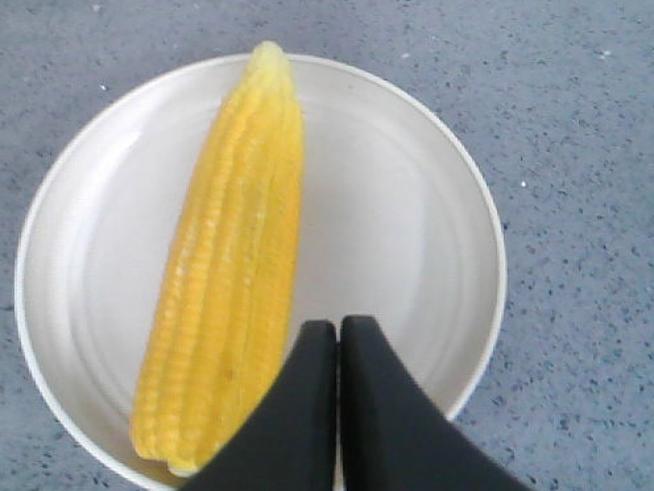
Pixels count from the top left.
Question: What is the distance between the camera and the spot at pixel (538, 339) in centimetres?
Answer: 28.6

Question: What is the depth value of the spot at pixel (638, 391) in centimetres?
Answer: 27.9

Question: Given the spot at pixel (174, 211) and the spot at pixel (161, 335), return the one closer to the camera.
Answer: spot at pixel (161, 335)

